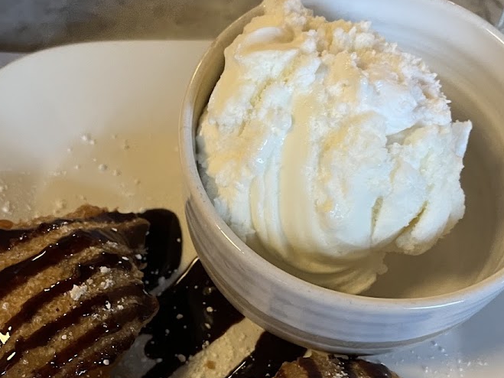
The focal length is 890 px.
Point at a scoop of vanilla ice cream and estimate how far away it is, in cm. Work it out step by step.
Position in the image: (329, 147)
Endpoints: (243, 30), (408, 251)
Size in pixels = sqrt((408 - 243)**2 + (251 - 30)**2) = 276 px
Real size ~ 6.6 cm
Distance from the camera = focal length * real size / size in pixels = 890 * 6.6 / 276 = 21.3 cm
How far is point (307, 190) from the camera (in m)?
0.215
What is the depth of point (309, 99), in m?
0.212
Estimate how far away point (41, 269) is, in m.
0.234
